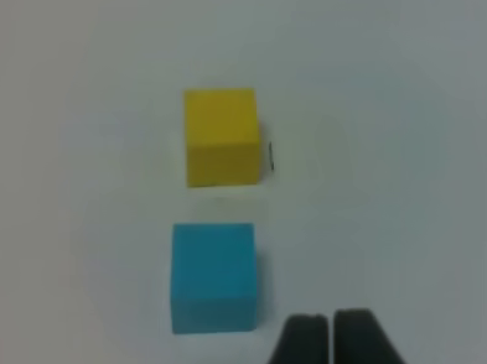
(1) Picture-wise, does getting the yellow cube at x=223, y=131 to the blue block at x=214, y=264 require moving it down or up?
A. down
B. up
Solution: A.
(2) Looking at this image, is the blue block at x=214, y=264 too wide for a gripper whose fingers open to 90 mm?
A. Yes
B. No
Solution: B.
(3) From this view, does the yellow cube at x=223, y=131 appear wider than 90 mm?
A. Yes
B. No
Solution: B.
